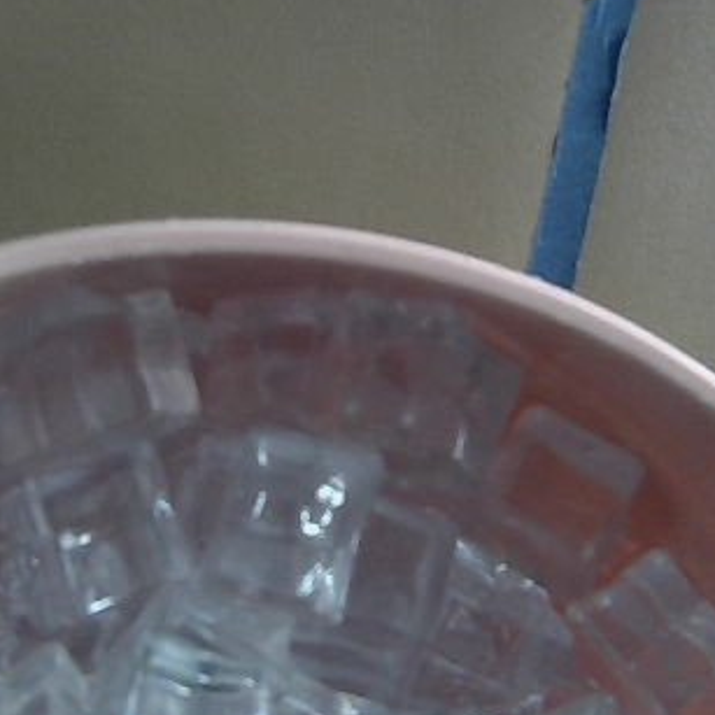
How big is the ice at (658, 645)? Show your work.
Physical span ≈ 2.3 cm
Opposite edges: (612, 584), (698, 698)
Apparent span = √((698 - 612)² + (698 - 584)²) = 143 px
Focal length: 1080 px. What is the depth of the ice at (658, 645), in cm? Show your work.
Distance = focal length · physical span / apparent span = 1080 · 2.3 / 143 = 17.4 cm
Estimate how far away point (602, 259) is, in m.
0.22
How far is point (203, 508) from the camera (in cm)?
16.3
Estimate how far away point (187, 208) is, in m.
0.21
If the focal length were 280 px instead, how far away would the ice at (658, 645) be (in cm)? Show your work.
Distance = focal length · physical span / apparent span = 280 · 2.3 / 143 = 4.5 cm
